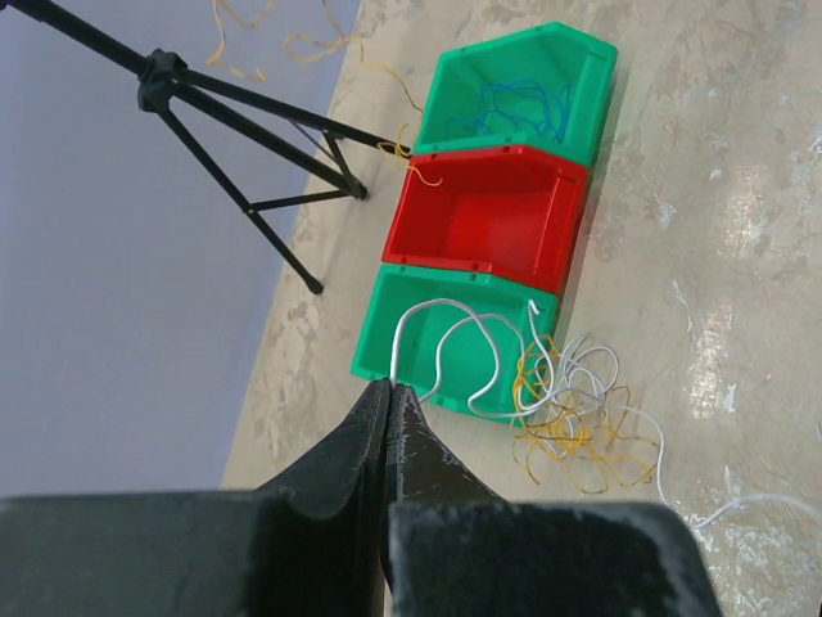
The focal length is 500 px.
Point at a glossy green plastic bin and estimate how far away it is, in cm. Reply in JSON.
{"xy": [552, 54], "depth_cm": 48.1}
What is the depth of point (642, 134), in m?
0.456
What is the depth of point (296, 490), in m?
0.076
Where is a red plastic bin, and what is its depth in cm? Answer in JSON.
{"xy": [504, 212], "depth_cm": 53.2}
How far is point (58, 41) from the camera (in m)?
0.592
